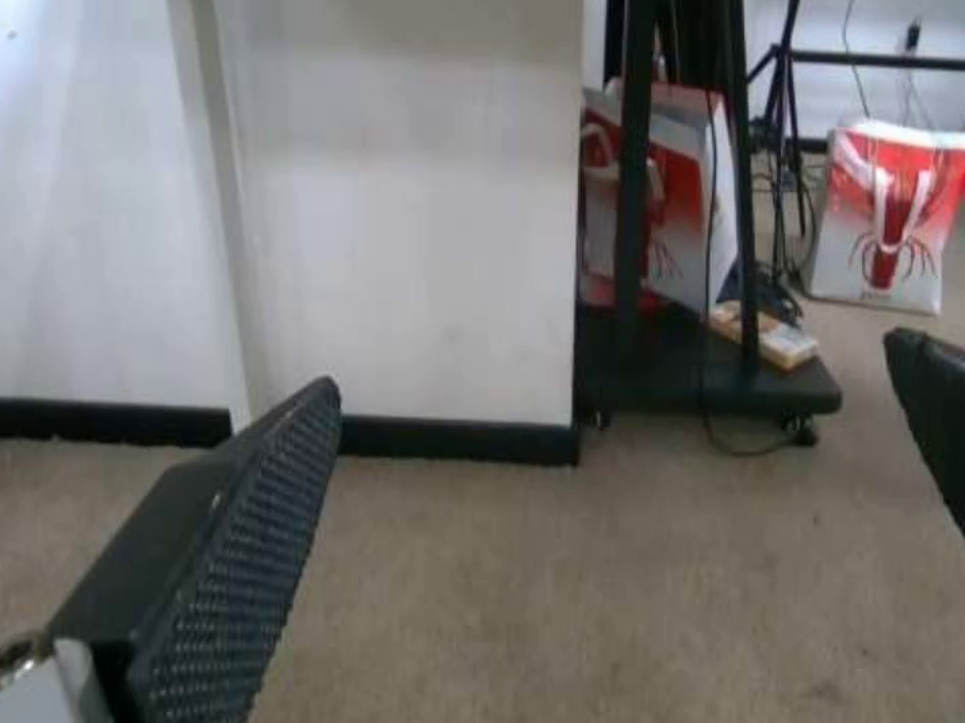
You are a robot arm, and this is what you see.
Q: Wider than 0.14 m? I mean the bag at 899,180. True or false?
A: true
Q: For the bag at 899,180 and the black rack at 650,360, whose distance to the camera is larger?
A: bag
